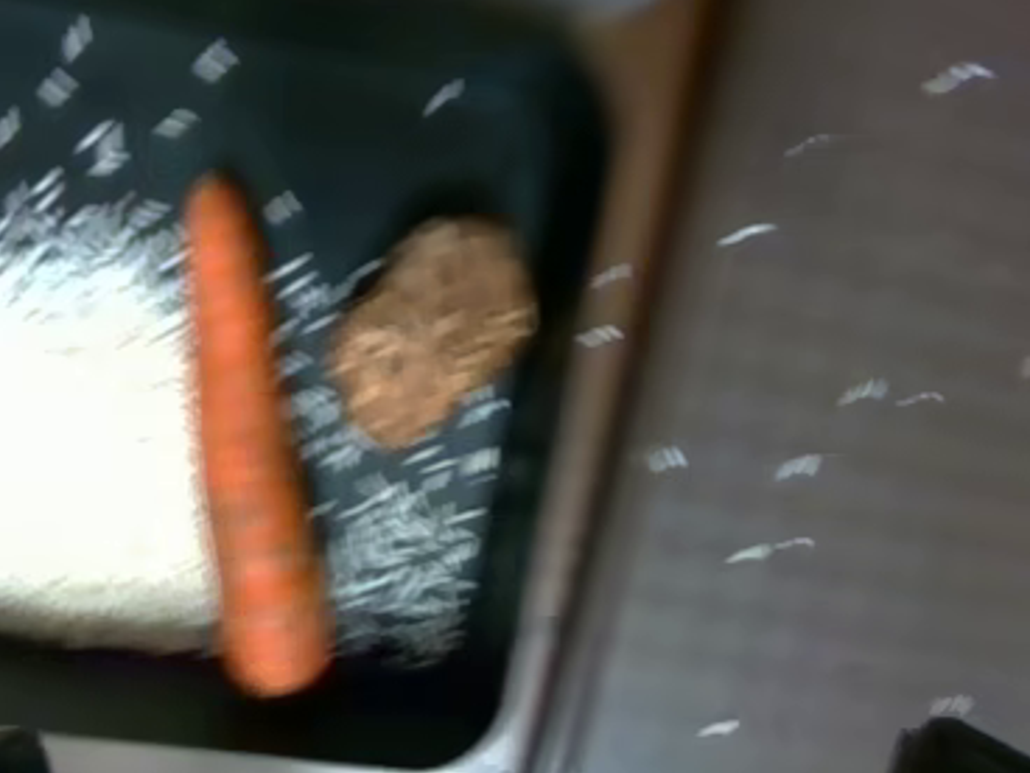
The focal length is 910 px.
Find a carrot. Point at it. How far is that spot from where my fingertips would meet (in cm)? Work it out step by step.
Where the fingertips would meet: pixel (468, 771), depth ≈ 9.5 cm
Carrot: pixel (267, 561), depth ≈ 23.5 cm
Forward = object depth − fingertip depth = 23.5 − 9.5 = 14.0 cm
Right of the fingertips ≈ -5.3 cm
Down from the fingertips ≈ -0.5 cm
Distance = √(forward² + right² + down²) = √(14.0² + (-5.3)² + (-0.5)²) = 15.0 cm
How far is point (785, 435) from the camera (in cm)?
26.9
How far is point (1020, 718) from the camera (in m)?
0.30
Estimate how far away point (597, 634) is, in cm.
27.5
